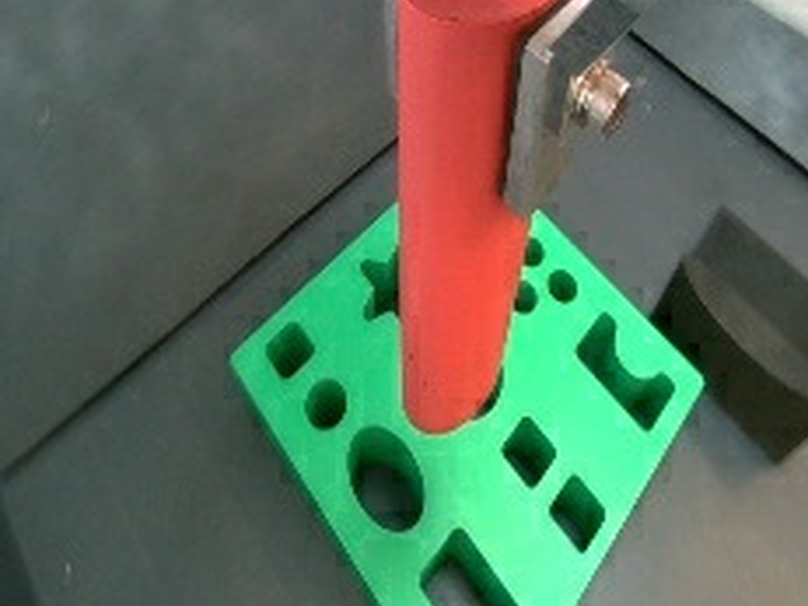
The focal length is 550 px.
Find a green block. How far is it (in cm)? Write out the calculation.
Position in the image: (515, 509)
Edge pixels: (343, 549), (620, 297)
Span in the image = sqrt((620 - 343)**2 + (549 - 297)**2) = 374 px
True span ~ 23.0 cm
Depth = focal length * true span / span in the image = 550 * 23.0 / 374 = 33.8 cm
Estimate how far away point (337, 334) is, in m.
0.377
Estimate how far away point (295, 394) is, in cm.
35.5
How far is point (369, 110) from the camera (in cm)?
50.4
